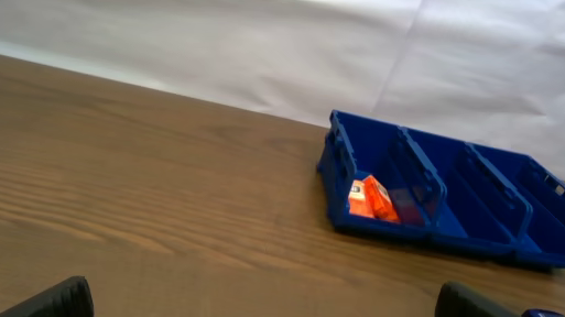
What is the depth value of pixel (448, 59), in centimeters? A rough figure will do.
Depth: 58 cm.
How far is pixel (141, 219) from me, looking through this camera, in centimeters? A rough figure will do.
34 cm from the camera.
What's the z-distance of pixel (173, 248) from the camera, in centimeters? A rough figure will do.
It's about 31 cm away.
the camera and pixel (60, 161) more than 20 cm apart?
Yes.
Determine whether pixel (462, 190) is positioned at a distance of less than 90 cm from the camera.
Yes.
